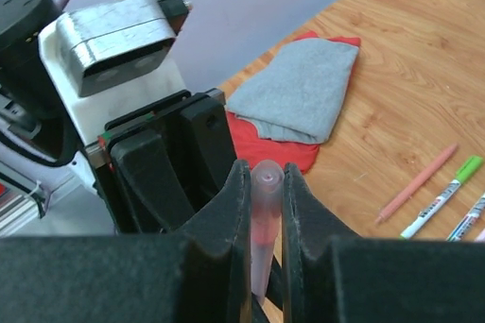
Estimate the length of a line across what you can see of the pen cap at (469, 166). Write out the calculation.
Real size: about 3.9 cm
Edges: (457, 179), (480, 156)
Size in pixels = sqrt((480 - 457)^2 + (179 - 156)^2) = 33 px
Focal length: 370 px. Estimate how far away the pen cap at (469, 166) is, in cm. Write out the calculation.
Depth = focal length * real size / size in pixels = 370 * 3.9 / 33 = 43.7 cm
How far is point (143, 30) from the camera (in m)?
0.15
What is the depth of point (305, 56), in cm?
63.7
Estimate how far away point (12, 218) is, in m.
0.70
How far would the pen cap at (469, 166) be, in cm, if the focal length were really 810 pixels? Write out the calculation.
Depth = focal length * real size / size in pixels = 810 * 3.9 / 33 = 95.7 cm
